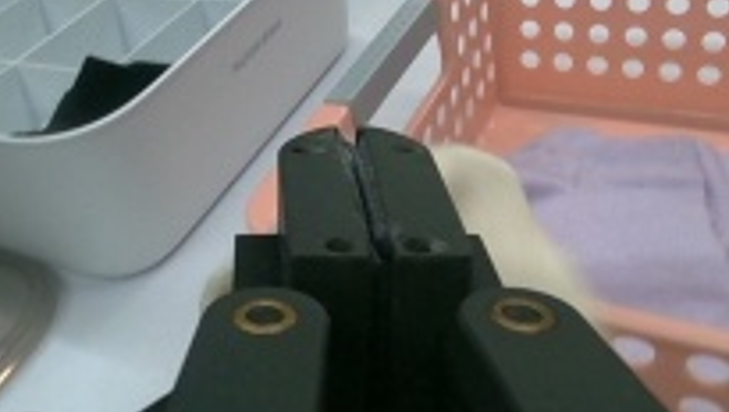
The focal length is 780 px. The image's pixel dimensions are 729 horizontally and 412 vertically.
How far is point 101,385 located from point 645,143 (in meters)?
0.225

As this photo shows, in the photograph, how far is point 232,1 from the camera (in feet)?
1.289

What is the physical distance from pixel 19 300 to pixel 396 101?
20.2 cm

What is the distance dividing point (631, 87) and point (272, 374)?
32.2cm

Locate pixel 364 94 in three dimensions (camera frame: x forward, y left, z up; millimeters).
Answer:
(255, 1, 37)

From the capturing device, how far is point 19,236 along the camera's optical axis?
0.316 m

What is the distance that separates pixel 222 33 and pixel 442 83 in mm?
93

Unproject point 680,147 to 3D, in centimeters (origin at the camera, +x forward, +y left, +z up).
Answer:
(30.5, -11.9, 2.3)

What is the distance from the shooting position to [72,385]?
28.0cm

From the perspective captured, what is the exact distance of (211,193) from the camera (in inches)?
13.34

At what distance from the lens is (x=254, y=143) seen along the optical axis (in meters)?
0.365

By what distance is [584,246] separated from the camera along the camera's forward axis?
0.907 feet

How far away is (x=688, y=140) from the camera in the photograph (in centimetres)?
30.6

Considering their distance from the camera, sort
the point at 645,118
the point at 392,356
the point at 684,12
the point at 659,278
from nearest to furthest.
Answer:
the point at 392,356 → the point at 659,278 → the point at 684,12 → the point at 645,118

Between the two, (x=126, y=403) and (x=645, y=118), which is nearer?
(x=126, y=403)

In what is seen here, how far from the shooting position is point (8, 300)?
31.1 centimetres

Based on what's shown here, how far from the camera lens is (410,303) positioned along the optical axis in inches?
3.15

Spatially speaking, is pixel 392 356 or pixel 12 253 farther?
pixel 12 253

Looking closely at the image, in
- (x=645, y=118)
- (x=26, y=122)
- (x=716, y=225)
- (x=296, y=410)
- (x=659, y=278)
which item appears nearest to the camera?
(x=296, y=410)

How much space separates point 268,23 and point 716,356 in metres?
0.244

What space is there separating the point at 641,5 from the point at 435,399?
0.289 metres

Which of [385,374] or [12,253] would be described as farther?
[12,253]

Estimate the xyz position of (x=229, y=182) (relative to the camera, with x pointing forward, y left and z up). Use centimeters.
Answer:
(35.5, 6.3, 1.1)
